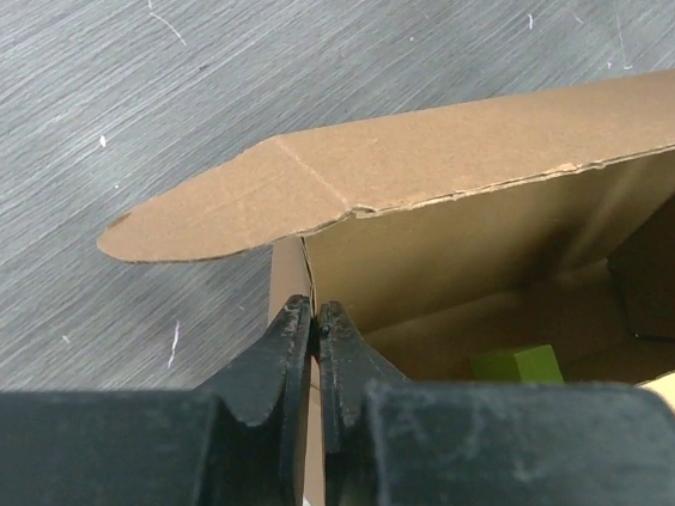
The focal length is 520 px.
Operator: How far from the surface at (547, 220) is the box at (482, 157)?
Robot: They're about 6.1 inches apart.
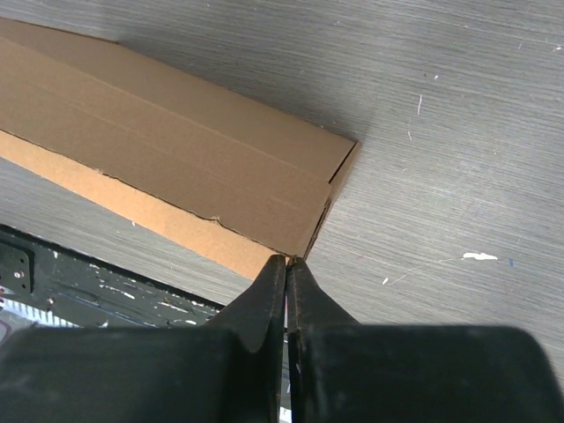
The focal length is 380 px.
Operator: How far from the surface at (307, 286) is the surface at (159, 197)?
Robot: They're about 3.5 inches apart.
